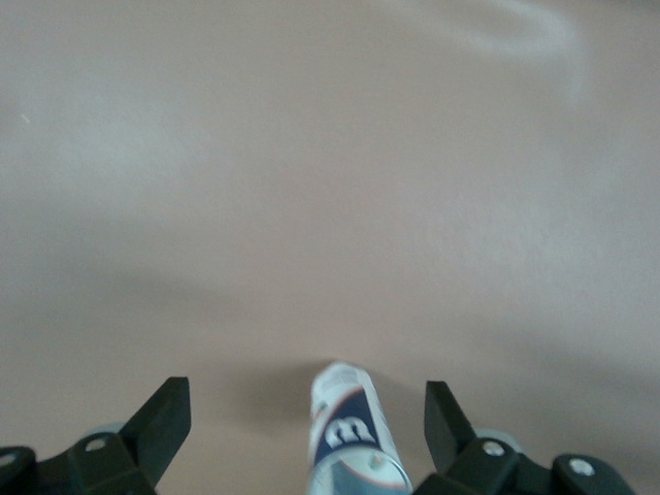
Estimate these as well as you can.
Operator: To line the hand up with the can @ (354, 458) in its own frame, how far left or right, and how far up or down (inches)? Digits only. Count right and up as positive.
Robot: (1, -4)
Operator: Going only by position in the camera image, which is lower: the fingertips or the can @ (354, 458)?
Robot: the can @ (354, 458)
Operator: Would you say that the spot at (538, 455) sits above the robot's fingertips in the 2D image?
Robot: no
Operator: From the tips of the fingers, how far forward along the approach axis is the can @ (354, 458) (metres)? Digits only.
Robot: 0.11
